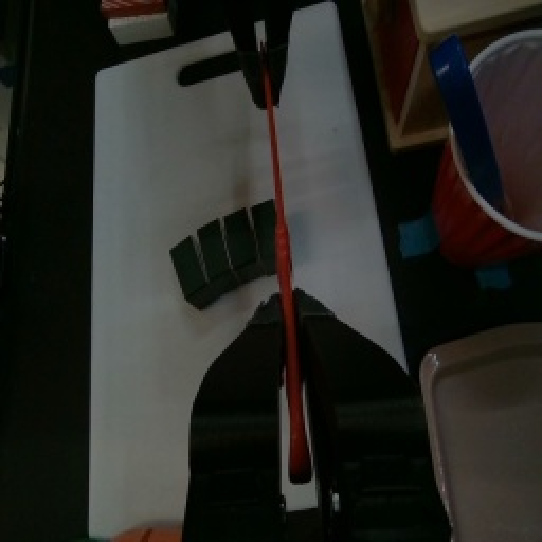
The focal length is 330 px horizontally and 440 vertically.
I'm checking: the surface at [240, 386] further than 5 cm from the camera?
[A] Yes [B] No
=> A
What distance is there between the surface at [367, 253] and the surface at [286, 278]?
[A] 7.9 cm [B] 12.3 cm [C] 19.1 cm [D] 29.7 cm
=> C
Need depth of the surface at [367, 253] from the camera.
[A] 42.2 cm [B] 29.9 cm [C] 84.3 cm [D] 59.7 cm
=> B
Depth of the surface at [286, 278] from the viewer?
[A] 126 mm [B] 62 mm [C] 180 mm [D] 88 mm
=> A
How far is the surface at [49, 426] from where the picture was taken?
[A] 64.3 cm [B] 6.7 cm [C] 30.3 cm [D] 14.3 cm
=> C
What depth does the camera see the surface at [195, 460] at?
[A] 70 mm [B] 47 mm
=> A
